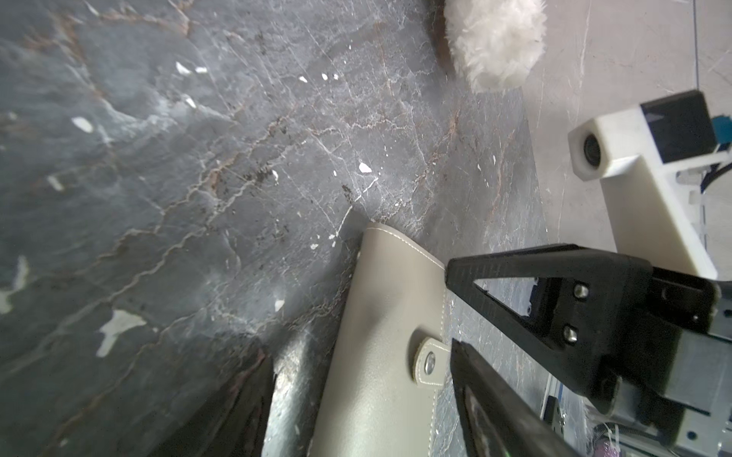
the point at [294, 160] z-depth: 11 centimeters
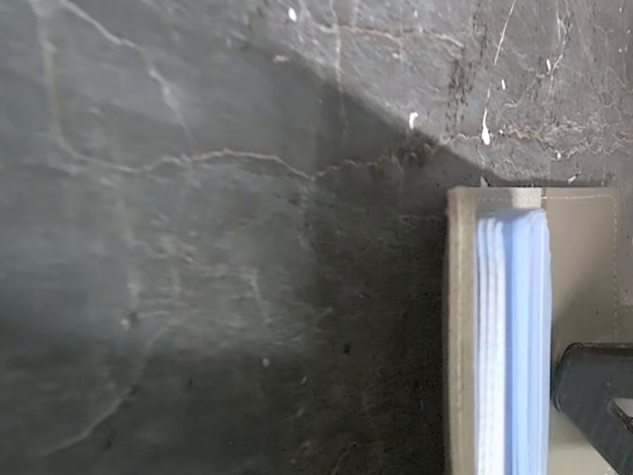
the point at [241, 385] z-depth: 10 centimeters
